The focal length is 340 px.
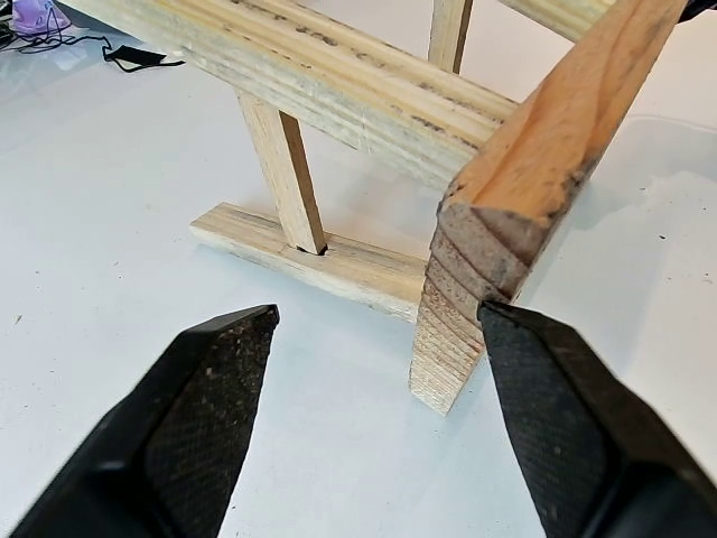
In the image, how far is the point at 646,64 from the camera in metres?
0.091

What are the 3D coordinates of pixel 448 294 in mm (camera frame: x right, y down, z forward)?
(24, 1, 100)

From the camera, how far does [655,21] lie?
0.326 feet

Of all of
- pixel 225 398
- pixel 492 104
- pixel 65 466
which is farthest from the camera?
pixel 492 104

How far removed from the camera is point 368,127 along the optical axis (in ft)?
0.368

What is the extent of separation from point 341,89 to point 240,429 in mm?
104

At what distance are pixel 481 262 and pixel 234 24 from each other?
0.122m

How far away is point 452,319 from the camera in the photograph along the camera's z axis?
4.25 inches

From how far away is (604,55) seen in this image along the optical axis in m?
0.092

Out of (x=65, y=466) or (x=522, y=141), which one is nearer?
(x=65, y=466)

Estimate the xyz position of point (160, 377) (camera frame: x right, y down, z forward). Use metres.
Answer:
(-0.037, 0.016, 0.062)

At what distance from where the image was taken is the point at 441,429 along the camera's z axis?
183 mm

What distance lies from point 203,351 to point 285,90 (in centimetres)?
10.1

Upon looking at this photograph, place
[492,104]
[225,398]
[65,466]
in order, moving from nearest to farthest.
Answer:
[65,466] < [225,398] < [492,104]

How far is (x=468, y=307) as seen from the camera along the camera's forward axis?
10.0cm

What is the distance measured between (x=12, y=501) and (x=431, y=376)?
23.6 centimetres

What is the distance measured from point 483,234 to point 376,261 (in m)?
0.152

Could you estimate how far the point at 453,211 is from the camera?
0.258 feet

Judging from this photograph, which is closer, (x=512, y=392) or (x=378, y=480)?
(x=512, y=392)

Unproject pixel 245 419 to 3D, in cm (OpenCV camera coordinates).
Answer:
(-2.9, 3.1, 8.1)

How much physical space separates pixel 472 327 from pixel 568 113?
0.201ft

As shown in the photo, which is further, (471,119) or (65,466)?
(471,119)

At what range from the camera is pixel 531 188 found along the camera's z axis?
0.074 metres
